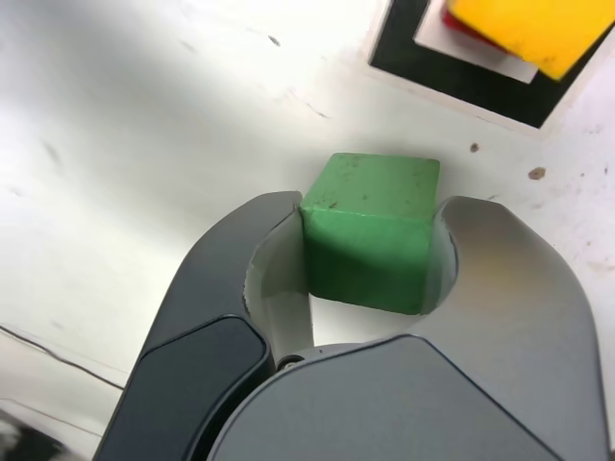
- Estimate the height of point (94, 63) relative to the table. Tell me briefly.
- Its height is 0 mm.
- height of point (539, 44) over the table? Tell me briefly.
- It's 82 mm up.
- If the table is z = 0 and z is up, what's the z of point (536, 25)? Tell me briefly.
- Its height is 82 mm.
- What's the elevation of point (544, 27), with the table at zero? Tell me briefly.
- It's 82 mm up.
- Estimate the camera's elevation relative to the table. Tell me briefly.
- The camera is at 217 mm.
